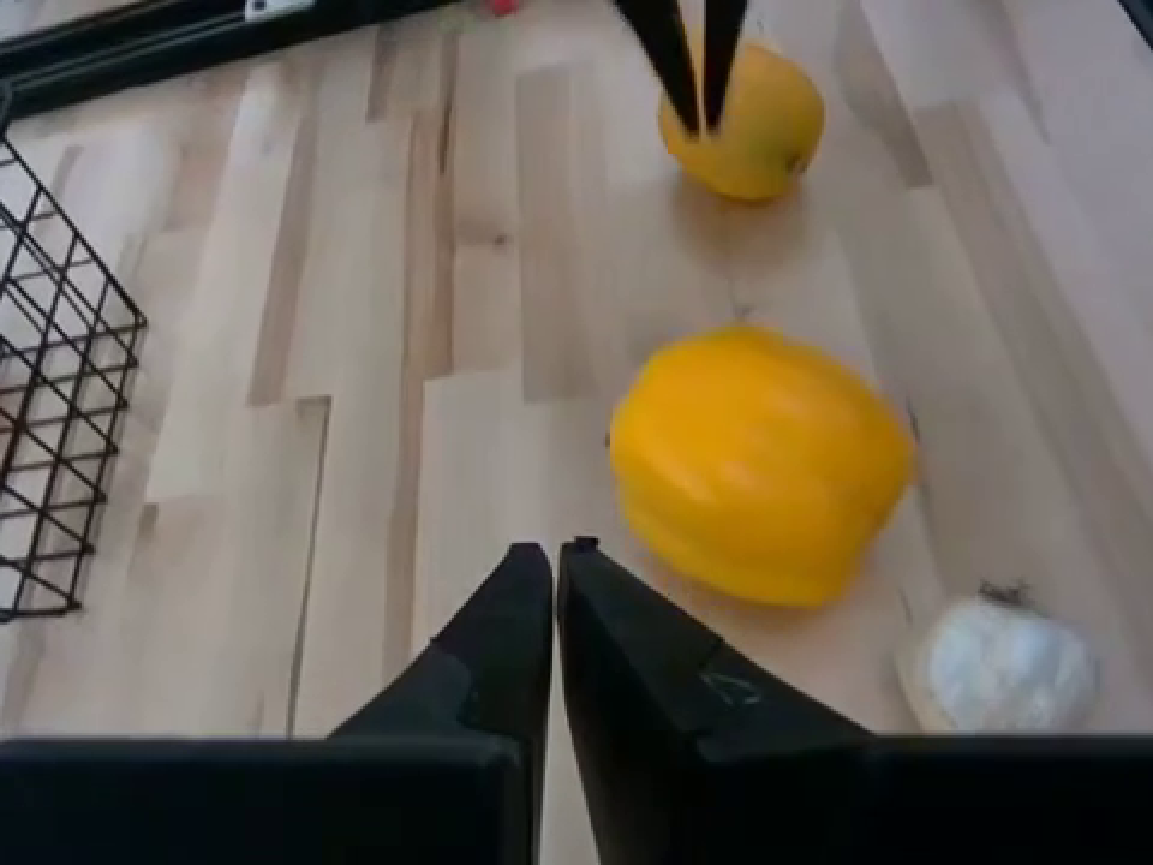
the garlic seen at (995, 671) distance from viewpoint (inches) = 7.6
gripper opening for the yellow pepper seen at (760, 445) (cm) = 7.8
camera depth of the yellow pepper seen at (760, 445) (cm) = 21.0
